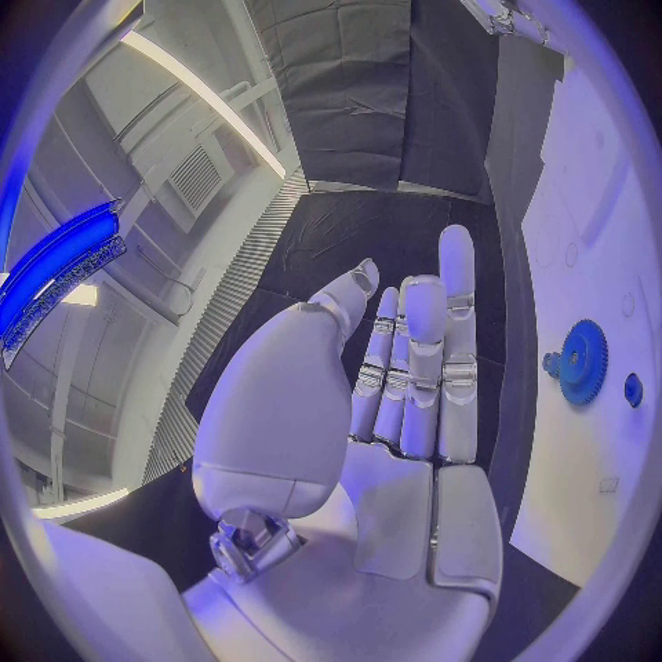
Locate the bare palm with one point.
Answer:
(400, 415)

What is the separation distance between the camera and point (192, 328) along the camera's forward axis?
126.4 cm

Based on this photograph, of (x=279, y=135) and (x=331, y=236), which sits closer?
(x=331, y=236)

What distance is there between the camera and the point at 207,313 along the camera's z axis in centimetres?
120.0

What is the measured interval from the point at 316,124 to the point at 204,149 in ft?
4.026

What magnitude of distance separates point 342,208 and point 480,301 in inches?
30.66

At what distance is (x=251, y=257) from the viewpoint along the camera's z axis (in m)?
1.181

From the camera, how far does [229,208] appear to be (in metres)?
1.472

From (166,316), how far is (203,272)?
0.476m

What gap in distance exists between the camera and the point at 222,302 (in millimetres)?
1158

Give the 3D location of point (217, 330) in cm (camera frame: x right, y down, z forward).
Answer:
(-78.2, -1.2, 110.2)

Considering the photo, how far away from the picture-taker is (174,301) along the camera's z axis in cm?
139.5

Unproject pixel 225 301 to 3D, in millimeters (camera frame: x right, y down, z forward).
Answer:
(-750, -171, 1151)

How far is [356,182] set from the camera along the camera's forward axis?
0.979 metres

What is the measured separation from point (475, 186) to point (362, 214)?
0.622 m

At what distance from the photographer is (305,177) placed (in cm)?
108.1

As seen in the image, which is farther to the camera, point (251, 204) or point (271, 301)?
point (251, 204)

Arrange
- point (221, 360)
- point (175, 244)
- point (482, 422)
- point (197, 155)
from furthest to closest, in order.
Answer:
point (175, 244)
point (197, 155)
point (221, 360)
point (482, 422)
